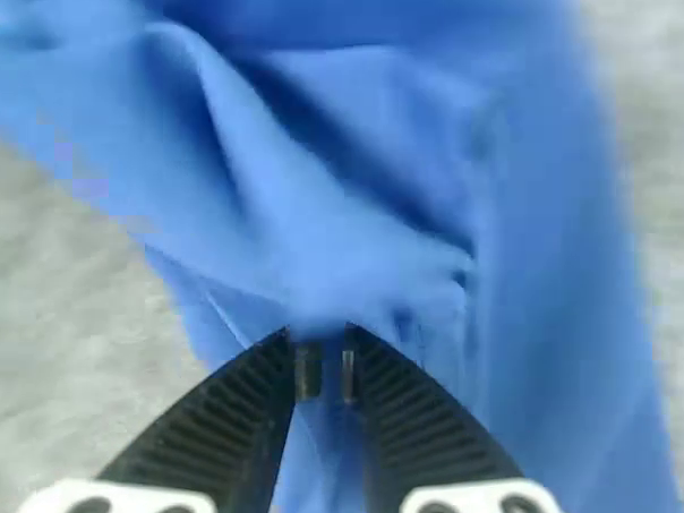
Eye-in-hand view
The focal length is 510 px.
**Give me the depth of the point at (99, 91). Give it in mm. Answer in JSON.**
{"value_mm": 109}

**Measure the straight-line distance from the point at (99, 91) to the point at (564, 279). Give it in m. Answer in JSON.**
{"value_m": 0.116}

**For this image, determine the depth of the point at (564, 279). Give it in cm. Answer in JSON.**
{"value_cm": 12.8}

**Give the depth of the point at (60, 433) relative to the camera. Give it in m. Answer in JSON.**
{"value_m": 0.146}

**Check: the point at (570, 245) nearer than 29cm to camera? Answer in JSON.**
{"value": true}

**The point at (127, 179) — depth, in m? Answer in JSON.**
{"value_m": 0.115}

